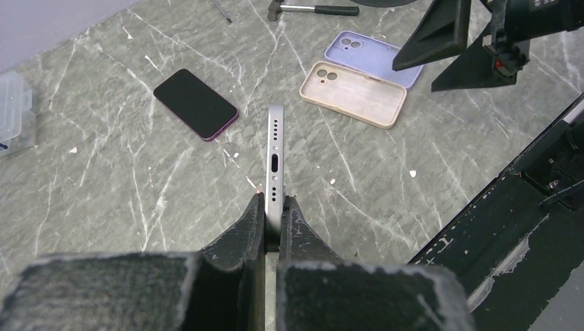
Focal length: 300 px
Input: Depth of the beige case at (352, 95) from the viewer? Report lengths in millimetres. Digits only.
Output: 455
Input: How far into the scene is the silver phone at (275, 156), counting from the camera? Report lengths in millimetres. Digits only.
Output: 130
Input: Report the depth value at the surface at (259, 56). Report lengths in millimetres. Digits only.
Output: 514
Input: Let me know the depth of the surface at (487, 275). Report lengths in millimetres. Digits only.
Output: 328
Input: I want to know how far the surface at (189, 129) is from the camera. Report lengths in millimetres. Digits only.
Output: 455
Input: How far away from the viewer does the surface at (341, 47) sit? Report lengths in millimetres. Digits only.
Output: 504
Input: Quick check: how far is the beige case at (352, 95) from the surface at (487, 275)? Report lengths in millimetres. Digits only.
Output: 291
